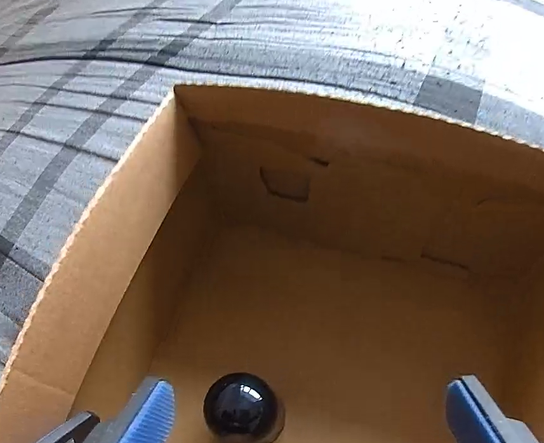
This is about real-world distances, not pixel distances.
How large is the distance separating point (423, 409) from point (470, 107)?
25.6 cm

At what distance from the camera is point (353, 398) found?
0.195 metres

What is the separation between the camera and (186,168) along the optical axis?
0.677 ft

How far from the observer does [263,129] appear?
0.195 metres

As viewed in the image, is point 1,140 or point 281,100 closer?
point 281,100

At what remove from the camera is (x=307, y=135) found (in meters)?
0.187

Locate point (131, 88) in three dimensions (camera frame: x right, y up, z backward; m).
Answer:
(-0.151, 0.143, -0.382)

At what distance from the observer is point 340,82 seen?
0.339 meters

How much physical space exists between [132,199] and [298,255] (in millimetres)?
115

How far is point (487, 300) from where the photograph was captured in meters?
0.214

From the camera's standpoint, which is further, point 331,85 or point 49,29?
point 49,29

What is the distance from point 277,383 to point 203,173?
0.424 ft

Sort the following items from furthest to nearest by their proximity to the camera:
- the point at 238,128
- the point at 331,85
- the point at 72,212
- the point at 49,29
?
the point at 49,29
the point at 331,85
the point at 72,212
the point at 238,128

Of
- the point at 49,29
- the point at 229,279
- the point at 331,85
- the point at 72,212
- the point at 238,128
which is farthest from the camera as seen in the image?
the point at 49,29

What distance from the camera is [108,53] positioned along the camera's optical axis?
0.434m

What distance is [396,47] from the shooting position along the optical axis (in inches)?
14.24

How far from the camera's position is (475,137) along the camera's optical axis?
0.487 feet

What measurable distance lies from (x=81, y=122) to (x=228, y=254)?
23.5cm

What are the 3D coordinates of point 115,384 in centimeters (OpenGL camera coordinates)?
(-8.8, -8.5, -18.9)

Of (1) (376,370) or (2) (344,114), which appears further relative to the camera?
(1) (376,370)

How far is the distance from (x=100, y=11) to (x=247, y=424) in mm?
618

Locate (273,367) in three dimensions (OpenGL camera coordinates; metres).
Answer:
(0.000, -0.082, -0.211)

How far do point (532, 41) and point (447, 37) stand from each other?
0.123 metres
